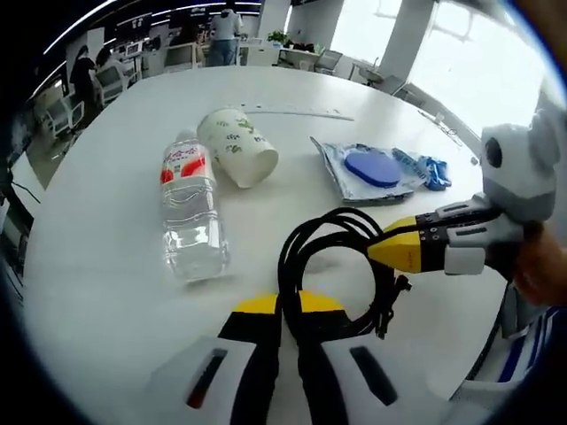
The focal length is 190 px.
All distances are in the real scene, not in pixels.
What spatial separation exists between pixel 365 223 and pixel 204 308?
0.181 meters

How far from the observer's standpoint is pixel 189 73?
0.522m

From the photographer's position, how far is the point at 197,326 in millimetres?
112

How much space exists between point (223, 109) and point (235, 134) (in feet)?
0.151

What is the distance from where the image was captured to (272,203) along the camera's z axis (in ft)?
0.651

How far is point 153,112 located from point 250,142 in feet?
1.071

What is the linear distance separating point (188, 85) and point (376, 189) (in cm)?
58.5

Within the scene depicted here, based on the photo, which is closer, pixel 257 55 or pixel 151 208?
pixel 151 208

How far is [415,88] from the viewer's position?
5.513ft

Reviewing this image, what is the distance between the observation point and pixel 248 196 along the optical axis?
0.198 meters

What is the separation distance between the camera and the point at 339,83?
0.704 meters

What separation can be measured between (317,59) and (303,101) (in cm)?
294.8

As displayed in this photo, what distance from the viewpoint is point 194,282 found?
0.436ft

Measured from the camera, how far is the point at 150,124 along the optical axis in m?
0.261

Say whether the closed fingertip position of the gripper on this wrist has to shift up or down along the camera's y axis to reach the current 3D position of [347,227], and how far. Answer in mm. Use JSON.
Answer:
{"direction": "up", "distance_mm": 36}

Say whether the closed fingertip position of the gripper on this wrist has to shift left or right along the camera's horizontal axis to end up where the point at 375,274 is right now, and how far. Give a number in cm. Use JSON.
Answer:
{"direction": "right", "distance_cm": 8.1}

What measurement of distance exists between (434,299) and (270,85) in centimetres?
62.4

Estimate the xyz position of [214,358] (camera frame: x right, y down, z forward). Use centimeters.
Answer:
(-2.6, 5.2, 4.6)

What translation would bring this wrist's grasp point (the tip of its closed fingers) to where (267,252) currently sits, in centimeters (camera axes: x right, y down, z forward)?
(-1.6, -1.3, 3.9)

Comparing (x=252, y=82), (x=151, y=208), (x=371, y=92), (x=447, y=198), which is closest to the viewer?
(x=151, y=208)

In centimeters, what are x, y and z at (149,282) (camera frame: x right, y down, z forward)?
(-12.1, 6.3, 12.0)

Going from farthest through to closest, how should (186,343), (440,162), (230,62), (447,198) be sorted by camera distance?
(230,62), (440,162), (447,198), (186,343)

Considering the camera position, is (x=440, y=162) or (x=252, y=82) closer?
(x=440, y=162)

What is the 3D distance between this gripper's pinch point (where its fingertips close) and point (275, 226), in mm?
68

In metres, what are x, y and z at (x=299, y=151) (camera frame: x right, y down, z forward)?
(0.016, -0.087, 0.265)

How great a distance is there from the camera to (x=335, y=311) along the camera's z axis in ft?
0.254

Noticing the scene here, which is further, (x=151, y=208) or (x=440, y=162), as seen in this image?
(x=440, y=162)
